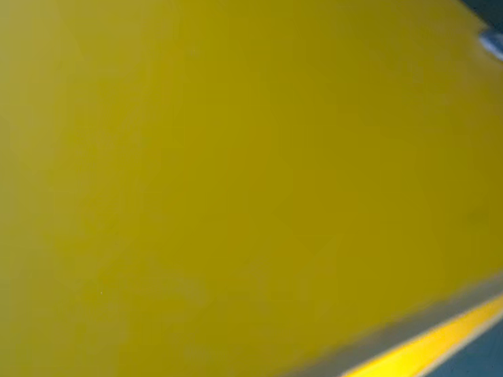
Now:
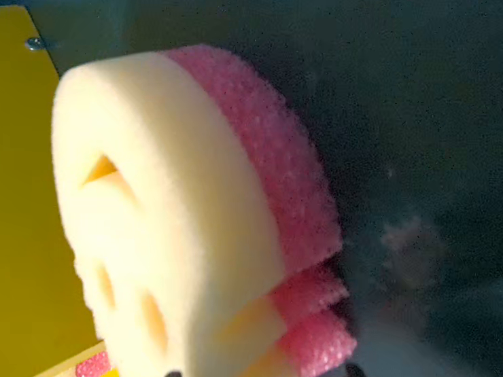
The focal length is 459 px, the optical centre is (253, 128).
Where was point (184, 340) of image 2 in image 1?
moved
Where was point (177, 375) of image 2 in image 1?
moved
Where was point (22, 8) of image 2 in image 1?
out of view
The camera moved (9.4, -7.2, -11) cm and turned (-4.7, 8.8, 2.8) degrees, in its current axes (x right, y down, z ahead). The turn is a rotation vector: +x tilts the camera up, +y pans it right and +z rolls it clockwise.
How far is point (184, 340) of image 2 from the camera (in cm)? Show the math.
Match in image 1: it moved, so can't triangulate
Depth ≈ 9.1 cm
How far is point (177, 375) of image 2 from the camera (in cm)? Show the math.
Match in image 1: it moved, so can't triangulate
Depth ≈ 8.8 cm
